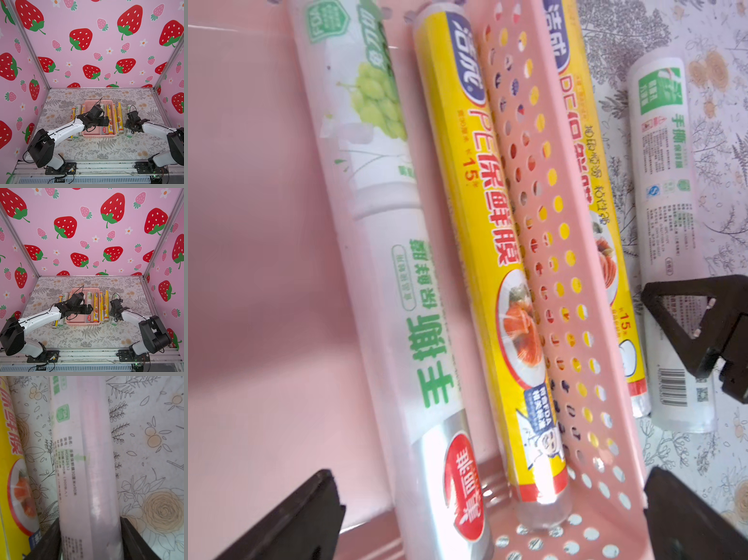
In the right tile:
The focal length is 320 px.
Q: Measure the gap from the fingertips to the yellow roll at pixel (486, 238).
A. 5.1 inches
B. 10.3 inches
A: A. 5.1 inches
